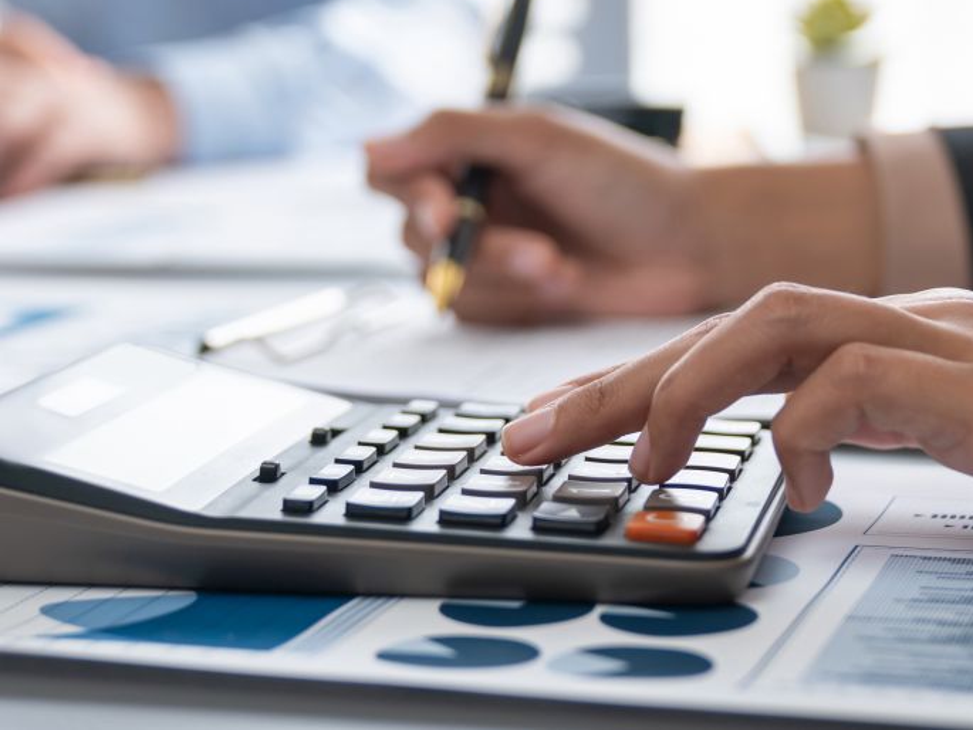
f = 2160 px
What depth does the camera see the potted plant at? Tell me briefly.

1.66 meters, roughly.

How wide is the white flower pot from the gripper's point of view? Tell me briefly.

About 0.07 meters across.

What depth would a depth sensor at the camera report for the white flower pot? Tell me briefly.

I'd estimate 1.67 meters.

